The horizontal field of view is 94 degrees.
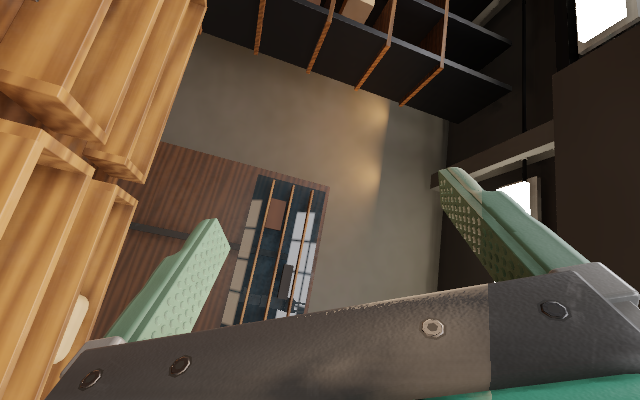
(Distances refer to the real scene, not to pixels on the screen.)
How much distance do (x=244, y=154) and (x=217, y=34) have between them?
1.08 meters

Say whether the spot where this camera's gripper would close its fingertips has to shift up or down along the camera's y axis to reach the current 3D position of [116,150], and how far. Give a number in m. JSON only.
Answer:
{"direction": "up", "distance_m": 0.122}

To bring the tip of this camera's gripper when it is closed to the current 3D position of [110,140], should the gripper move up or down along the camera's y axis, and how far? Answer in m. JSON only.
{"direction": "up", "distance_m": 0.146}

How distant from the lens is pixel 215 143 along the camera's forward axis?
2.98 m

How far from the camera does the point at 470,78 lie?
2.63 metres

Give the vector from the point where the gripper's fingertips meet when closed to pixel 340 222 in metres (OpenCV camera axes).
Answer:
(0.213, 0.232, 3.033)

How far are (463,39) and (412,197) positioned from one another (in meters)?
1.65

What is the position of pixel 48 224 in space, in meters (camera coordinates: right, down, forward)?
(-0.471, 0.043, 0.524)

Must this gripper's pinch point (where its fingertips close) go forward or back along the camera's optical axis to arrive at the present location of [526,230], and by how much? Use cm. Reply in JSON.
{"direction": "back", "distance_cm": 6.3}

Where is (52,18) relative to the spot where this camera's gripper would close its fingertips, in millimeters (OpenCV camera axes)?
(-398, -274, 293)

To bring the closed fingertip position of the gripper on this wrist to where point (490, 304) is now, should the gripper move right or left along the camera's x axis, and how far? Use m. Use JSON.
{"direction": "right", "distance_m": 0.029}

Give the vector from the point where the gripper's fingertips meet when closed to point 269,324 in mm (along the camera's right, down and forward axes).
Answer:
(-14, 21, -87)

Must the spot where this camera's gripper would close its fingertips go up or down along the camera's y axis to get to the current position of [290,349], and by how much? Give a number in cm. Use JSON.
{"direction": "down", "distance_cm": 2.3}

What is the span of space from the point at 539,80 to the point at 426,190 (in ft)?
4.86

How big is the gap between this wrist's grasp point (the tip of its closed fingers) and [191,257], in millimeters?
66

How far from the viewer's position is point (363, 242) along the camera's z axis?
10.542 ft

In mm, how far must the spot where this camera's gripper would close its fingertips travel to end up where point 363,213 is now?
3170

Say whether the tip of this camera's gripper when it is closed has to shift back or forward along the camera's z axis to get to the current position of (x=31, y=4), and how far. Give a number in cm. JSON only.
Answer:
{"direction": "forward", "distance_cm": 28.9}

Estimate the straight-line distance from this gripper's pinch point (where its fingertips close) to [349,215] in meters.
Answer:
3.10

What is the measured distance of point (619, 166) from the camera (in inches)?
52.56
